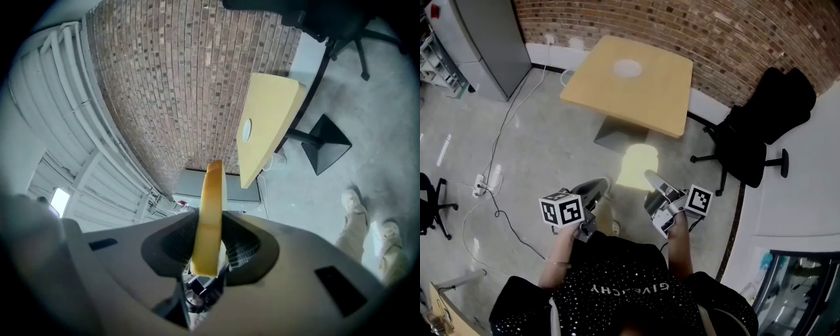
The straight-line distance between the point at x=185, y=177 and the table near x=265, y=125 is 1.68 meters.
The distance between the lens and the plate near x=246, y=130 is 0.64 meters.
The estimated depth of the point at x=268, y=193 from the camera is 1.44 meters.
In this image, the depth of the table near x=265, y=125 is roughly 0.39 meters.
The segment joining the point at x=268, y=193 and the plate near x=246, y=130 has a length of 1.27 meters.
